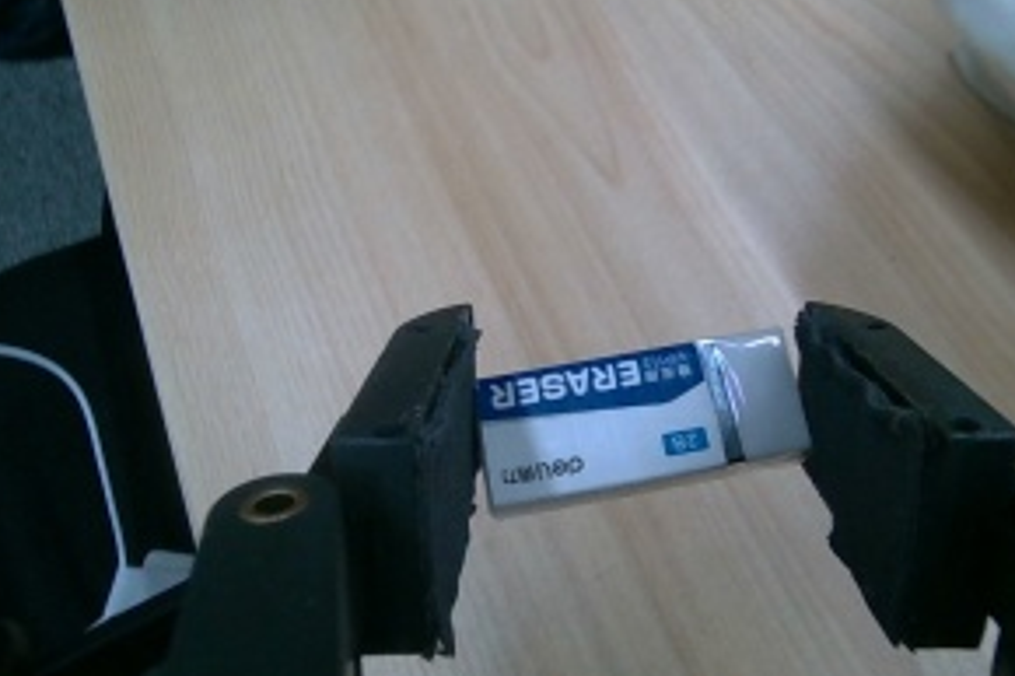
The eraser measures 0.6 inches across.
Measured along its longest side, the eraser is about 1.5 inches.
The distance from the camera to the eraser is 3.4 inches.
